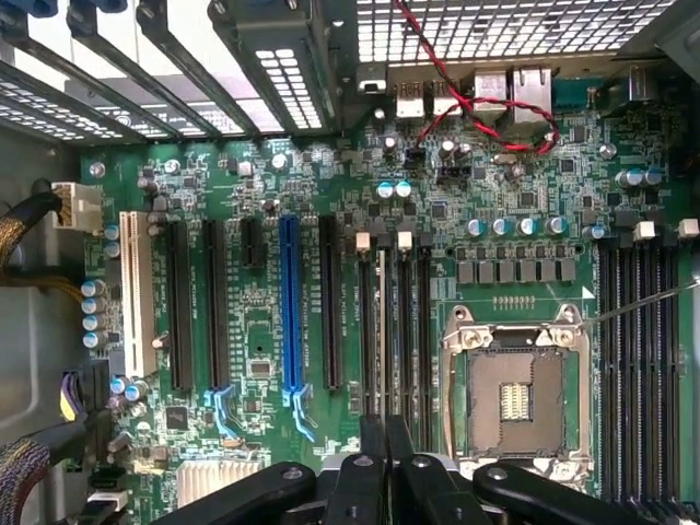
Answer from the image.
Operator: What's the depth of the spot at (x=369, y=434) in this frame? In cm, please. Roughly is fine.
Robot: It's roughly 12 cm from the lens.
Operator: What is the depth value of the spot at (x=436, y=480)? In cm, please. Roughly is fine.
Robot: Somewhere near 9 cm.
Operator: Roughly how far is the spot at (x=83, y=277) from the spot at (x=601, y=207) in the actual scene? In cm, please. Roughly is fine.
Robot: My estimate is 28 cm.
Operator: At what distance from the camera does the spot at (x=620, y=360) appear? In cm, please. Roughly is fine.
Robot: That's 22 cm.
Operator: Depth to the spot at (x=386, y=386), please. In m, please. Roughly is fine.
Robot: Somewhere near 0.22 m.
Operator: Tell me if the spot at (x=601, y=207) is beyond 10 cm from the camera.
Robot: yes
